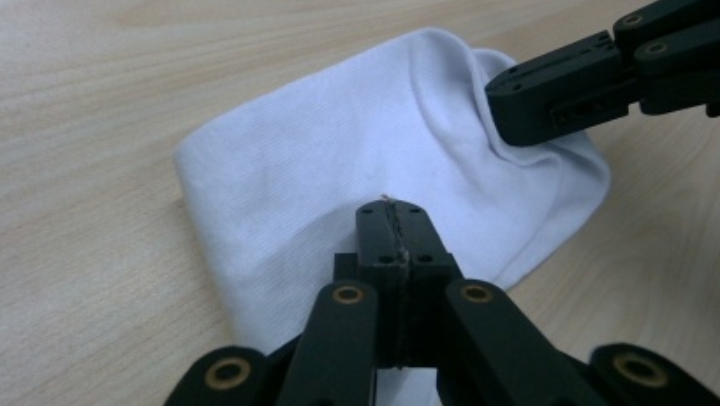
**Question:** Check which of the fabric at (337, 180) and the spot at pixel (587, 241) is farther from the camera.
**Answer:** spot at pixel (587, 241)

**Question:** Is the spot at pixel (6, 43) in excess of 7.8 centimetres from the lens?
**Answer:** Yes

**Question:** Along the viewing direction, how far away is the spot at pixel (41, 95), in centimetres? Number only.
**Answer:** 10.6

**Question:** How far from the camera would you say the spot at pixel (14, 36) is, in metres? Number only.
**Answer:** 0.110

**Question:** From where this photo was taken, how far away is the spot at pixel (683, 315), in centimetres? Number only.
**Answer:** 16.3

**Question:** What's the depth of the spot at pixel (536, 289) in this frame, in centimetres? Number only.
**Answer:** 14.1

